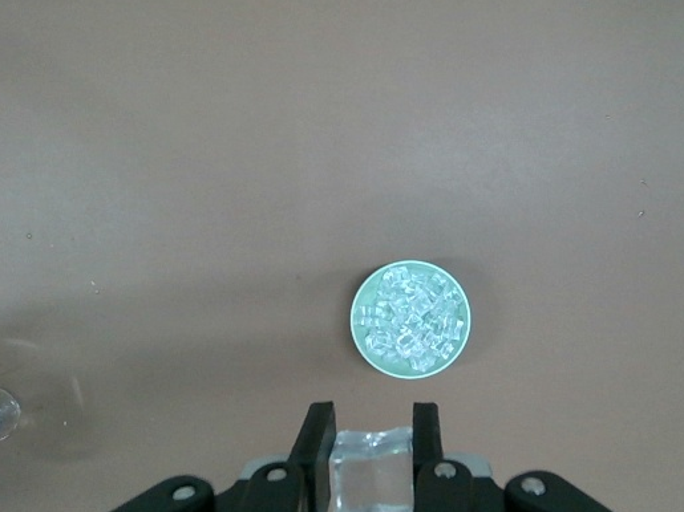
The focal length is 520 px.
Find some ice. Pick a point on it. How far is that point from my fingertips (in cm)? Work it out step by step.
Where the fingertips would meet: pixel (373, 430), depth ≈ 16.4 cm
Ice: pixel (412, 317), depth ≈ 58.4 cm
Forward = object depth - fingertip depth = 58.4 - 16.4 = 42.0 cm
Right of the fingertips ≈ 1.7 cm
Down from the fingertips ≈ 2.4 cm
Distance = √(forward² + right² + down²) = √(42.0² + 1.7² + 2.4²) = 42.1 cm
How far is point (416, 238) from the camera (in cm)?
61.6
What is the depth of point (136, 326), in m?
0.62
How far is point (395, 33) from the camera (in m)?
0.60
